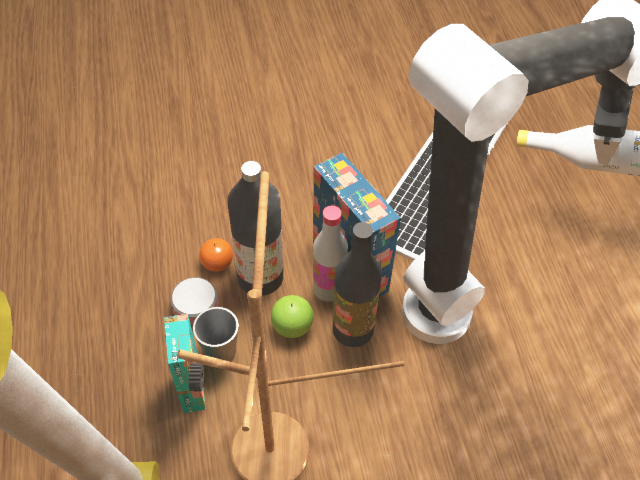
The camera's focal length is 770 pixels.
Depth estimate for the surface at (423, 266), please. Roughly is fine. roughly 1.3 meters
Tell me the distance from the viewpoint to the bottle seen at (328, 254). Roughly is fine. roughly 1.3 meters
What distance separates the box seen at (178, 367) from the bottle seen at (328, 254)? Roughly is fine. roughly 0.3 meters
For this image, is the gear seen at (196, 377) less than 0.61 meters away from the camera? True or false? false
What's the range from the camera to the surface at (192, 309)? Roughly is fine. roughly 1.4 meters
Tell me how far it is between the gear seen at (196, 377) and the cup seen at (217, 332). Roughly is fine. roughly 0.3 meters
